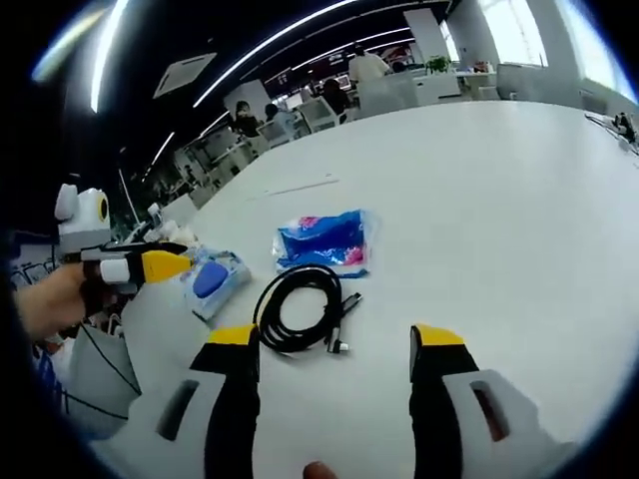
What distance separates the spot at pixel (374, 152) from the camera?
Approximately 48.2 cm.
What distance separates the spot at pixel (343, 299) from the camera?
Approximately 21.3 cm.
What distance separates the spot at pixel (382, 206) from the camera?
Approximately 30.6 cm.
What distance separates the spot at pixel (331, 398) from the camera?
Approximately 13.6 cm.
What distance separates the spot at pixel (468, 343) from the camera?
Approximately 12.4 cm.
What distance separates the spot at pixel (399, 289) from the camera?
Approximately 19.3 cm.
